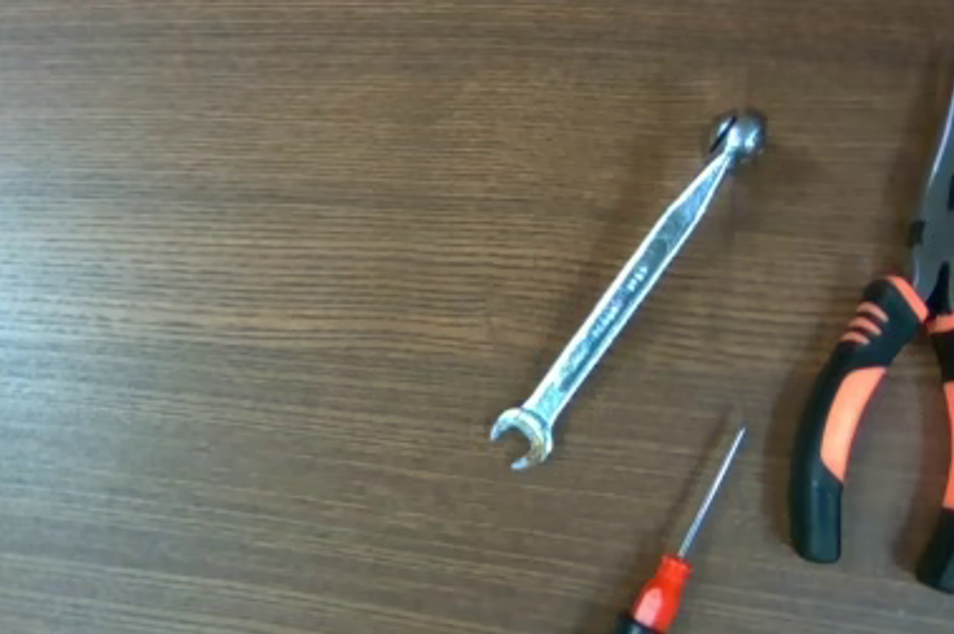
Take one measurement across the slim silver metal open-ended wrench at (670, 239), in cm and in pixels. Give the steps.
Physical size ≈ 11.7 cm
Edge pixels: (524, 435), (759, 121)
Size in the image = √((759 − 524)² + (435 − 121)²) = 392 px
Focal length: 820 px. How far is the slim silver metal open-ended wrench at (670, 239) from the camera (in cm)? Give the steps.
Distance = focal length × physical size ÷ size in the image = 820 × 11.7 ÷ 392 = 24.5 cm
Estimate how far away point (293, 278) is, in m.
0.29
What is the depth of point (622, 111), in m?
0.28
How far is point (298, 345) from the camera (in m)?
0.29
